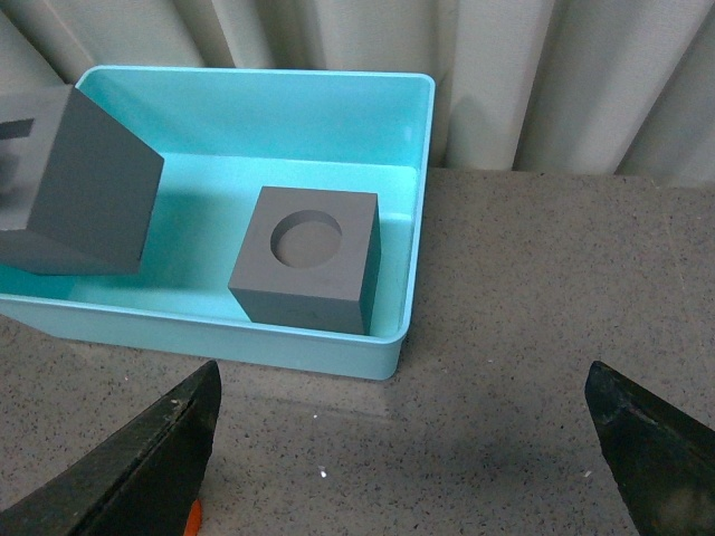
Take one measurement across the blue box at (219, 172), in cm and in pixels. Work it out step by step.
Actual span ≈ 24.5 cm
Edge pixels: (197, 355), (232, 69)
Apparent span = √((232 − 197)² + (355 − 69)²) = 288 px
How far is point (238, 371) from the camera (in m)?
0.35
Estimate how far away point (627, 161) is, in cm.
44.0
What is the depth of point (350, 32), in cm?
35.8
